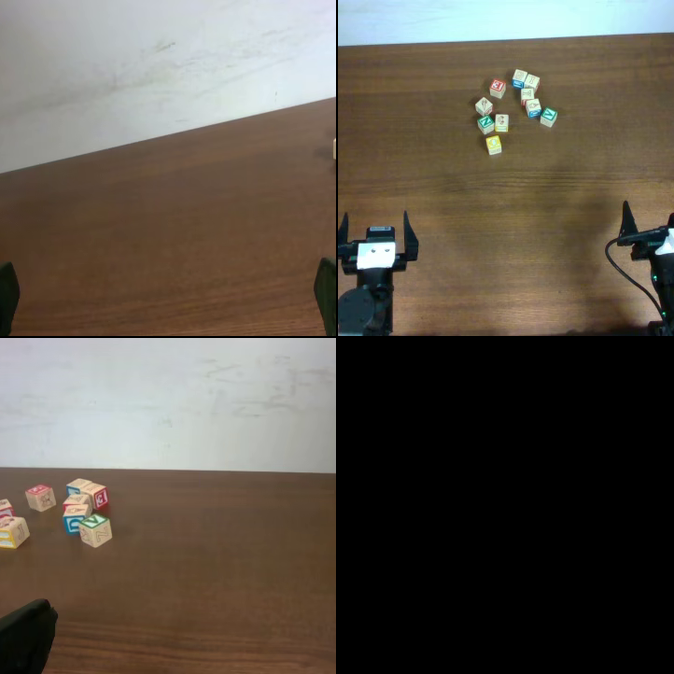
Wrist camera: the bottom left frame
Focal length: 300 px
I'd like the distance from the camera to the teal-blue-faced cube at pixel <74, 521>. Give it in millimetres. About 435 mm from the camera.
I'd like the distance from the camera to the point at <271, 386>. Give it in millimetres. It's roughly 528 mm from the lens.
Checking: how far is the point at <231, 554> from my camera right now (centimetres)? The point at <231, 554> sits about 38.5 cm away.
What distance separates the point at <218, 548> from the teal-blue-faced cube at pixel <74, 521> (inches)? It's about 8.0 in.
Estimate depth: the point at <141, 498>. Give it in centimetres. Maybe 53.0 cm.
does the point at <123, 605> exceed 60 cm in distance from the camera no
